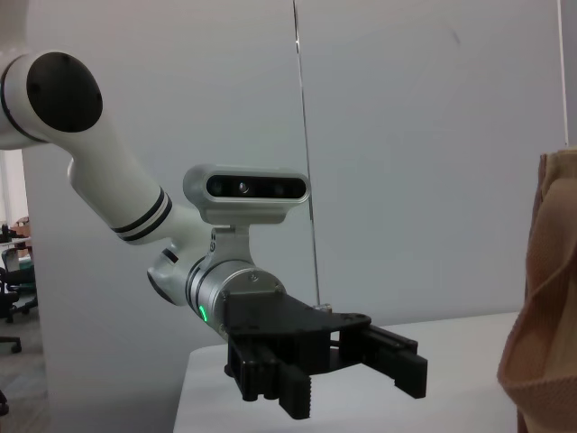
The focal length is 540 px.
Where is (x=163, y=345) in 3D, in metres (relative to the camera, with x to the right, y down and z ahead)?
(-0.192, 0.188, 0.803)

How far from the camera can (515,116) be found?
0.85 m

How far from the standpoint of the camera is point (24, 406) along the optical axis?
232.2 cm

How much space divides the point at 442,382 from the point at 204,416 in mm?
252

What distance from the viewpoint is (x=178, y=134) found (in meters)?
0.80

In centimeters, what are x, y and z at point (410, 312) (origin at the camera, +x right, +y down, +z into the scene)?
(18.0, 14.7, 85.0)

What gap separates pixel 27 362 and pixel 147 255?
2608 mm

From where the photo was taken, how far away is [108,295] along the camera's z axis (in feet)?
2.61

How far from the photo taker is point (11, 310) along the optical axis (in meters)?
3.98

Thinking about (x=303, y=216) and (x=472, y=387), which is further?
(x=303, y=216)

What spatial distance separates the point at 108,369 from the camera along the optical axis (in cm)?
79.4

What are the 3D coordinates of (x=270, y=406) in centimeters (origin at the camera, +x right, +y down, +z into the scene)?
(-2.4, 19.0, 55.4)

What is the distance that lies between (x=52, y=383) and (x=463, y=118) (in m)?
0.72

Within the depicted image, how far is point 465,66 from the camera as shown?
843 millimetres

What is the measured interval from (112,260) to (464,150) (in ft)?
1.82

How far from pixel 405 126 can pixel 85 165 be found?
0.53m

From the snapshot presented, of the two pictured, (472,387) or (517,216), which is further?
(517,216)

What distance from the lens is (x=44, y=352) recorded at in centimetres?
79.0

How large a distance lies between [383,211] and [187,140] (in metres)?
0.31

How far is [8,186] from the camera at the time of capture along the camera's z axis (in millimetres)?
3421
